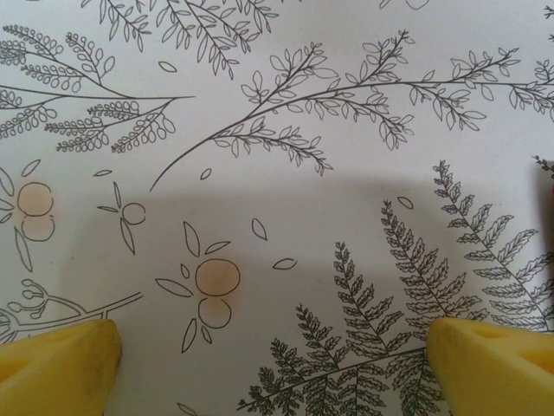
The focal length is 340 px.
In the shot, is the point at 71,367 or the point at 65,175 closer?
the point at 71,367

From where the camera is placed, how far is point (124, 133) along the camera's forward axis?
0.10 m

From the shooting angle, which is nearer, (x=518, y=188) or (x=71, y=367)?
(x=71, y=367)

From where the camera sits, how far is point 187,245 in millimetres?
97

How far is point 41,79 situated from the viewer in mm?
99

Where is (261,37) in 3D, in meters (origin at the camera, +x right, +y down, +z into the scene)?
(-0.005, -0.051, 0.099)

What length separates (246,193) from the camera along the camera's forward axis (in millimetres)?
97

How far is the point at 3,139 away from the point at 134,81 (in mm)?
42

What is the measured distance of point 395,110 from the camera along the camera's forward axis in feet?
0.32

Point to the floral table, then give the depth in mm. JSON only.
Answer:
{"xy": [286, 131], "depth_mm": 98}

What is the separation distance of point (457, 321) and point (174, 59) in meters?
0.11

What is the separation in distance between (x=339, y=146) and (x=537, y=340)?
68 millimetres

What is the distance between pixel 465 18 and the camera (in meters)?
0.10

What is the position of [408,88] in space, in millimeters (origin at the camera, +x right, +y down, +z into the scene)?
(38, -35, 99)

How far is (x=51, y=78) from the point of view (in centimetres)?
9.9

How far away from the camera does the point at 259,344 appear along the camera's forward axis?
0.10 metres

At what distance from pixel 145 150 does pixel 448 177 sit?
3.49 inches
